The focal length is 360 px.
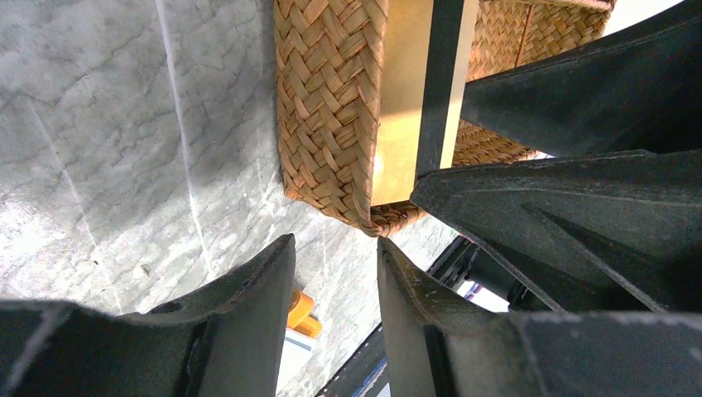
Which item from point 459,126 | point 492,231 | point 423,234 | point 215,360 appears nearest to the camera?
point 215,360

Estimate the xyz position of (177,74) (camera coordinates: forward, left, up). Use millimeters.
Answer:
(132, 64, 47)

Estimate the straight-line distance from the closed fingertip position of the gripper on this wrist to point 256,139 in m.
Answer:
0.062

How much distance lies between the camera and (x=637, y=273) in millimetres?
94

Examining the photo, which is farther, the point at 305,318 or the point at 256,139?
the point at 305,318

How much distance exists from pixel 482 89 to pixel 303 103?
0.074 meters

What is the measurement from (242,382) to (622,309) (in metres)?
0.110

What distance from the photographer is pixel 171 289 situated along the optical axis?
168 millimetres

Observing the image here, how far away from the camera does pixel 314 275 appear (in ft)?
0.792

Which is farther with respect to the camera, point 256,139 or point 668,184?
point 256,139

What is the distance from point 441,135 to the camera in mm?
156

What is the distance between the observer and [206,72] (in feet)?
0.457

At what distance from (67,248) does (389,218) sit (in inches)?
5.06

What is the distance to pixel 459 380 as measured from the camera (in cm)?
4.7

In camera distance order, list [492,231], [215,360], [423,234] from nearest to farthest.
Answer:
[215,360] → [492,231] → [423,234]

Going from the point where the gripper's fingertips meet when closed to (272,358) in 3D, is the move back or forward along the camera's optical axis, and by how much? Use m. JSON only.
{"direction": "back", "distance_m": 0.048}

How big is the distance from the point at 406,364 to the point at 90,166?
0.410 ft

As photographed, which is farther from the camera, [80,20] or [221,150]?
[221,150]

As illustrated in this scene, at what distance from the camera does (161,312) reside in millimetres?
71

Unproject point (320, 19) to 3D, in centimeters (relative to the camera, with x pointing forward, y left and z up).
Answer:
(12.2, 1.0, 6.2)

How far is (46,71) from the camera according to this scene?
0.107m

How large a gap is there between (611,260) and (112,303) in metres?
0.183

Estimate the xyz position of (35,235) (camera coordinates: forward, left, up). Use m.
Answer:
(0.122, 0.109, -0.012)

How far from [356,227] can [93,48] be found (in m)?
0.112

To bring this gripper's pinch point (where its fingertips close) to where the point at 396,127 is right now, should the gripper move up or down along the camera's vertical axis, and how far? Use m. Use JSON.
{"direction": "up", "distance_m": 0.047}

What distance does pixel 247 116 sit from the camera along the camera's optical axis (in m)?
0.160

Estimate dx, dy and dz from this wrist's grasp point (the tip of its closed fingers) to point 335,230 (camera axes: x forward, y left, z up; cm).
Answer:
(8.9, 0.3, -0.2)
